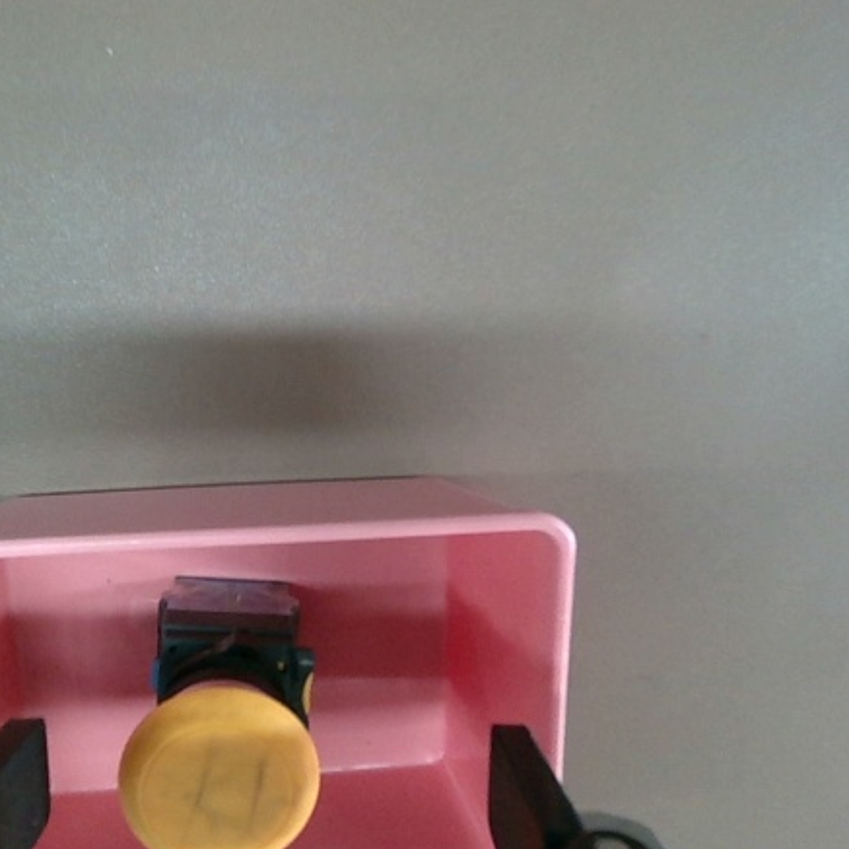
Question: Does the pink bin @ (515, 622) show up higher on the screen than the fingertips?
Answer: Yes.

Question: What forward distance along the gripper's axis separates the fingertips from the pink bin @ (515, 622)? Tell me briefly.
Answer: 1.7 cm more.

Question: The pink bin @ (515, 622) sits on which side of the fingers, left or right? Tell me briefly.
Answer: Right, that's it.

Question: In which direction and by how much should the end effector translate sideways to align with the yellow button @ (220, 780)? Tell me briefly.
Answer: Best guess: 0.9 cm left.

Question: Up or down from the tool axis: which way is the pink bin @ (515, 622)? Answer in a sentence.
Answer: Move up.

